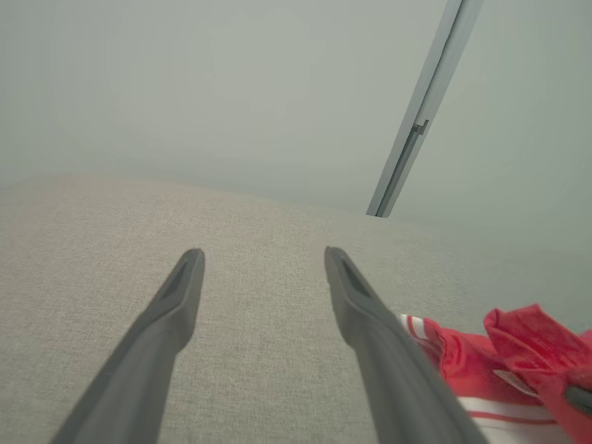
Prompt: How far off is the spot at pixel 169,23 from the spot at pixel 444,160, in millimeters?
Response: 696 mm

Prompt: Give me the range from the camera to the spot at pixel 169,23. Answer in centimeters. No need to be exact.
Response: 57 cm

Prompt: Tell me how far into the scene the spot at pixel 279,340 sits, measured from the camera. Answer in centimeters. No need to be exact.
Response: 22 cm

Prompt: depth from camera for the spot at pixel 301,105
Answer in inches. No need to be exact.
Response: 27 in

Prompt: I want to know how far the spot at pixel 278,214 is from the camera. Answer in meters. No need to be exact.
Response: 0.42 m

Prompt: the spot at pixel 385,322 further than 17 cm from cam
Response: No

